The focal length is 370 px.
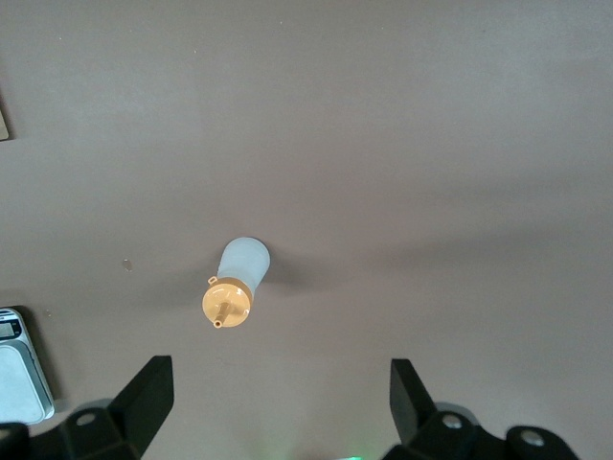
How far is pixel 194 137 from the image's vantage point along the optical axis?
51.7 cm

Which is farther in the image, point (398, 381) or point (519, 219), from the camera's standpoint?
point (519, 219)

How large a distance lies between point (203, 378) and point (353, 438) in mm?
285

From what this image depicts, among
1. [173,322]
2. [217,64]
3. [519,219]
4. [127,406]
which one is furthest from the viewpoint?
[173,322]

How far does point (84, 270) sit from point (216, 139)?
0.965ft

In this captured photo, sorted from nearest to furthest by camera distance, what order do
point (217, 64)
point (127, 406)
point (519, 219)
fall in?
1. point (127, 406)
2. point (217, 64)
3. point (519, 219)

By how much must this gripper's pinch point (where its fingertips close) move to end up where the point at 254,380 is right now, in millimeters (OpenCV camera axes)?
(-81, 191, 457)

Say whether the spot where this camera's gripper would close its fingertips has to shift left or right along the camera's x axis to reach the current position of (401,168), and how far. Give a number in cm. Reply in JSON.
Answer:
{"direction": "right", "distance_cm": 14.3}

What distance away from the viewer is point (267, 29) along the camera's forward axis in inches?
18.92

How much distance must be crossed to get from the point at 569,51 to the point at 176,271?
24.85 inches

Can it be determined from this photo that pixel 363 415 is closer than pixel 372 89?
No

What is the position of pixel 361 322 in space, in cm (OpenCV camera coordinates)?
(8.4, 14.5, 59.1)

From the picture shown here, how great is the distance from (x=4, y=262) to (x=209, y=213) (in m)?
0.333

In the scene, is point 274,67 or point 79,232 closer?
point 274,67

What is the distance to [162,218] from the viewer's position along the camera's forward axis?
547 mm

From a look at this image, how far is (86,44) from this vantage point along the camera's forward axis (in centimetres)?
48.6

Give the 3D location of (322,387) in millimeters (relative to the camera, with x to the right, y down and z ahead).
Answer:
(23, 263, 624)

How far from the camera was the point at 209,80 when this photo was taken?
49.7 cm

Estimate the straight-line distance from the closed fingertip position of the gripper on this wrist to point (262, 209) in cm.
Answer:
39.5

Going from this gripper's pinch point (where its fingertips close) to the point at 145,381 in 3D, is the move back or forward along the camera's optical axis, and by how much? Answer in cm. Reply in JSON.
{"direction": "back", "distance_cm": 3.7}

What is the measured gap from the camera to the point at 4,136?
51.4 cm

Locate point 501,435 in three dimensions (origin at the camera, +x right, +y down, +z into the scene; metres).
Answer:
(0.341, 0.361, 0.649)

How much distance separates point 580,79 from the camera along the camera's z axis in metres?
0.496

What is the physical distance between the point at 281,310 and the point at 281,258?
86mm

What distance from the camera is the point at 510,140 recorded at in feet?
1.695

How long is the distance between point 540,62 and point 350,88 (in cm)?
25.6

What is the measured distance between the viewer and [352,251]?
1.836 ft
